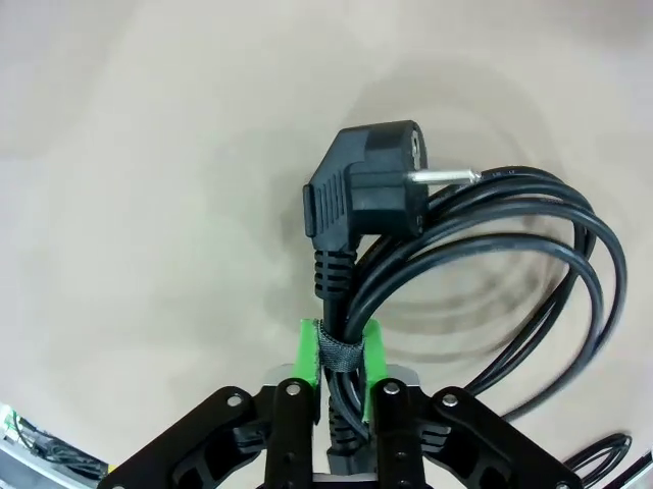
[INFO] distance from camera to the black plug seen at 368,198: 11.3cm
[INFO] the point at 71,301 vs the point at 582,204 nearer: the point at 582,204
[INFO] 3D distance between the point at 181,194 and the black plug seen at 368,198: 9.4cm
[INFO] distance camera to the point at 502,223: 17.3cm
